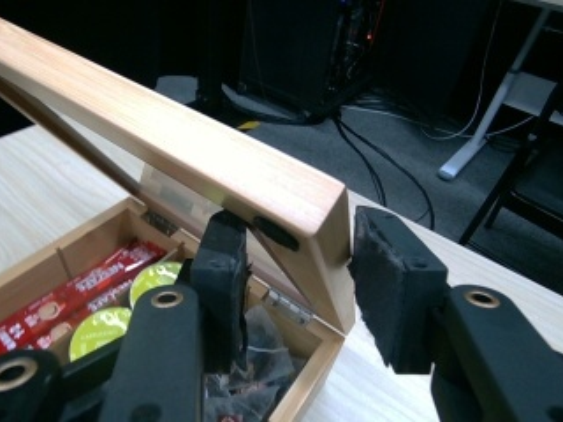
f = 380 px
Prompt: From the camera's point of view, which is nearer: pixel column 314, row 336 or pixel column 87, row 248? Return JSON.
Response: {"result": "pixel column 314, row 336"}

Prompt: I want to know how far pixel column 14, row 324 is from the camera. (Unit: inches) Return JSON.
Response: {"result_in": 10}

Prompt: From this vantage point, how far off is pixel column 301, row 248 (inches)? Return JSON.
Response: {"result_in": 3}

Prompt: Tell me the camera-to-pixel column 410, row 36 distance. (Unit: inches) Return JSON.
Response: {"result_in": 72}

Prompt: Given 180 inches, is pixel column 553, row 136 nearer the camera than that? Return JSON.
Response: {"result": true}

